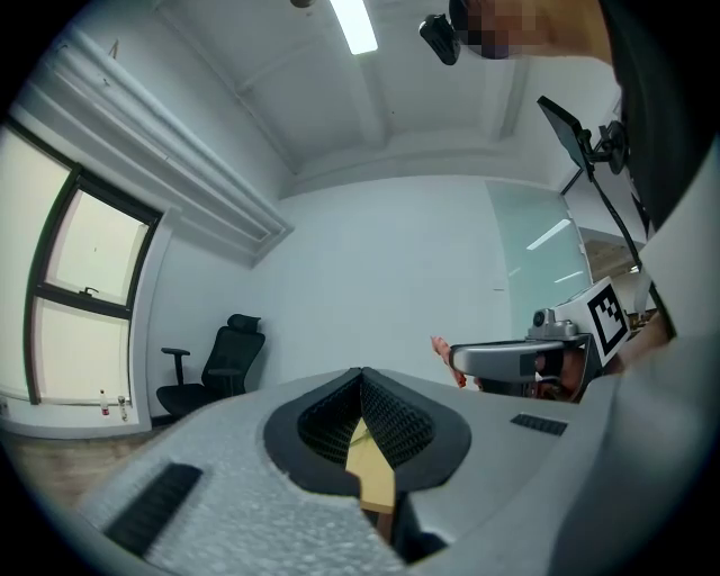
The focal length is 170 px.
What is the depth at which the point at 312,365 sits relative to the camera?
130.8 cm

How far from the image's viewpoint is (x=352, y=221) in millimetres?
1556

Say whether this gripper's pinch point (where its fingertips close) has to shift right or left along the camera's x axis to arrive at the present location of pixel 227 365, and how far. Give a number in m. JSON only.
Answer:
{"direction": "left", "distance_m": 1.135}

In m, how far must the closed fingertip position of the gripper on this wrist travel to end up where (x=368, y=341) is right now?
1.19

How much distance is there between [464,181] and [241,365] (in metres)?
2.60

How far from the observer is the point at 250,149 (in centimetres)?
143.1

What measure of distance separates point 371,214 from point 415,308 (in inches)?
37.11

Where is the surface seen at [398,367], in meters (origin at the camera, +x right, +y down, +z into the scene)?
(0.274, 0.585, 1.127)

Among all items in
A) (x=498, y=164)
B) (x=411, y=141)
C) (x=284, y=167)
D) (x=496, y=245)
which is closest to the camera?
(x=496, y=245)

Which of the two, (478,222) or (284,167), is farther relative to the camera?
(284,167)

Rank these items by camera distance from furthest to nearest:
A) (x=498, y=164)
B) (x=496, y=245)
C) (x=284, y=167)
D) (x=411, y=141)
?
(x=284, y=167), (x=411, y=141), (x=498, y=164), (x=496, y=245)

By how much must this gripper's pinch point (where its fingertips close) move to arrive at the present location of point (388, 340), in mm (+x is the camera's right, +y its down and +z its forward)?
(198, 348, 1088)

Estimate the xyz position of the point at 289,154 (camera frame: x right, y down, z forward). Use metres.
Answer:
(-1.026, -1.904, 2.004)

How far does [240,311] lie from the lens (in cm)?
162.4

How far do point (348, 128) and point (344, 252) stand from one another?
175.9 centimetres

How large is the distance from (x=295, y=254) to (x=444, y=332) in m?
1.52

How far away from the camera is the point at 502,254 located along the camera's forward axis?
1.10 m

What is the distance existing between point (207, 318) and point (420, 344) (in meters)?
1.88

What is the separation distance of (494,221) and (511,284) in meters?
0.56

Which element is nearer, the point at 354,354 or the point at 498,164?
the point at 354,354

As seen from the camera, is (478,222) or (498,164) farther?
(498,164)

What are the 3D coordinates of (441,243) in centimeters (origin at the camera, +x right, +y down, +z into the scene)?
(64.9, -33.6, 126.4)

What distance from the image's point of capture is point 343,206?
1.64 m

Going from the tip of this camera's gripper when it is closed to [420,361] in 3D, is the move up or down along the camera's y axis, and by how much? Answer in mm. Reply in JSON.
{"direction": "down", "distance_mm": 483}

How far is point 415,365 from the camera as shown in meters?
1.10

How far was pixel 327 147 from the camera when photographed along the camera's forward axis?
6.631 feet

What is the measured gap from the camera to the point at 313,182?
2099 millimetres
